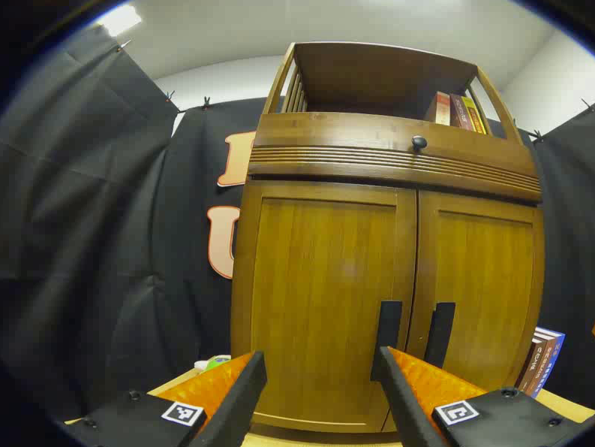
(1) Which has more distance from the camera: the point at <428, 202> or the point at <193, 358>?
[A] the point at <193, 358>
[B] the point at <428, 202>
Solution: [A] the point at <193, 358>
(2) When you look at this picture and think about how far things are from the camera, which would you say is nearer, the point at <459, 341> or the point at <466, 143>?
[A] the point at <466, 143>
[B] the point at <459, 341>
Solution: [B] the point at <459, 341>
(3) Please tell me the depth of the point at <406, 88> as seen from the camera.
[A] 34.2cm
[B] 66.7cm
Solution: [B] 66.7cm
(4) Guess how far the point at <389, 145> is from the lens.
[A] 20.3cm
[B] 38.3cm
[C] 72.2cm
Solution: [B] 38.3cm
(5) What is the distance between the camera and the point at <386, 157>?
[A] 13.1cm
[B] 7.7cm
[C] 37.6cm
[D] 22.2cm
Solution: [C] 37.6cm
